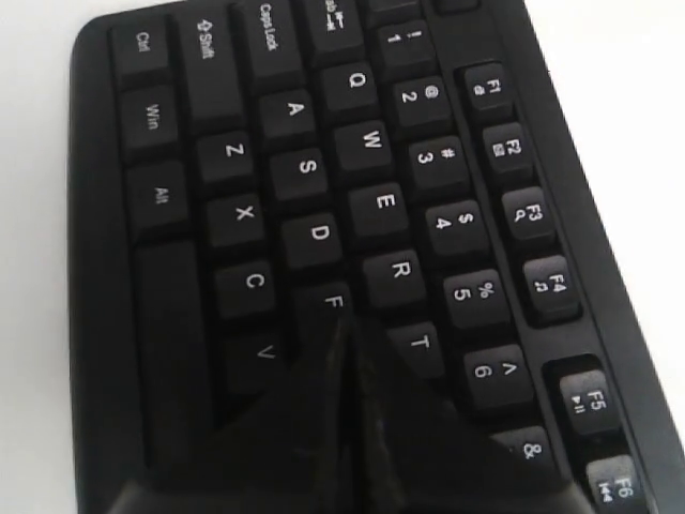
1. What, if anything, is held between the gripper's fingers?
Nothing that can be seen
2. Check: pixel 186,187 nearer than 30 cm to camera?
yes
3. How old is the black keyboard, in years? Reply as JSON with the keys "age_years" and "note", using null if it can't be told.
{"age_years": null, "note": "The photo does not show how old the keyboard is."}
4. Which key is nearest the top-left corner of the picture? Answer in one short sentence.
It is the Ctrl key.
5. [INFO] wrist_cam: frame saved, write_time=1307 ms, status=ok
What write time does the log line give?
1307 ms
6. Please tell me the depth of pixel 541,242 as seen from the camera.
around 13.9 cm
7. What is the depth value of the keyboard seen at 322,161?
around 14.7 cm
